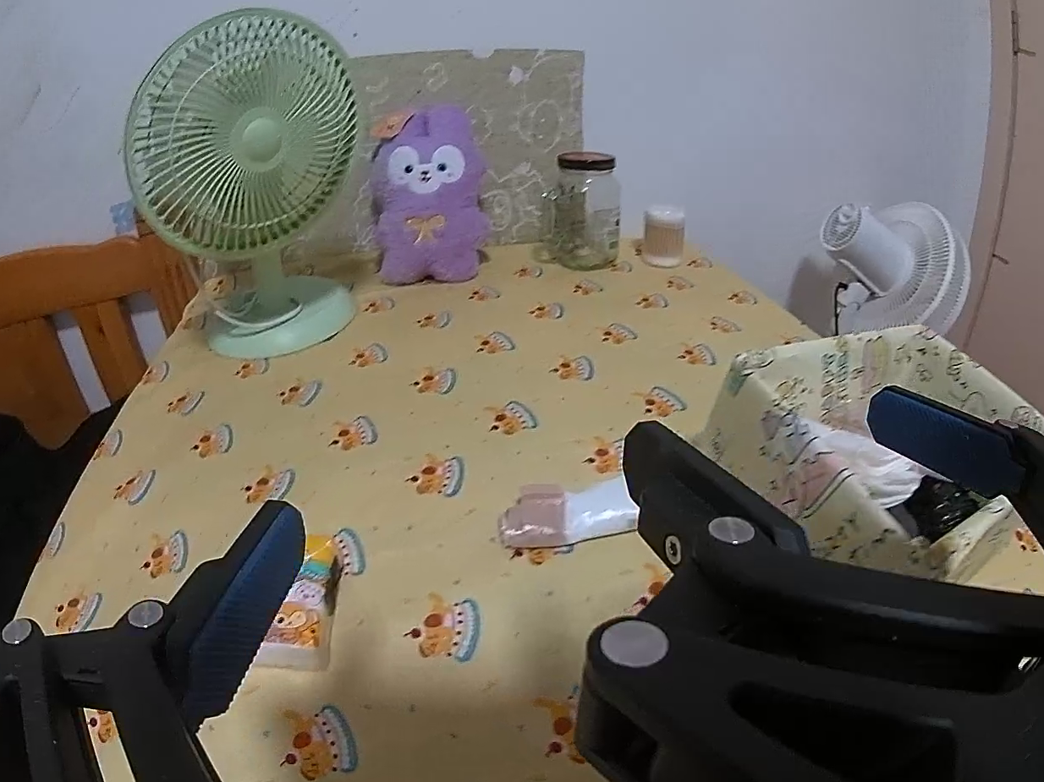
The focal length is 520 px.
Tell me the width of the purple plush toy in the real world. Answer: ~12.8 cm
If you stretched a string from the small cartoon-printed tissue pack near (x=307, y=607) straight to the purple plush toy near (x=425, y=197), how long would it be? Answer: ~47.6 cm
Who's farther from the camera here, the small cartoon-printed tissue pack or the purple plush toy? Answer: The purple plush toy
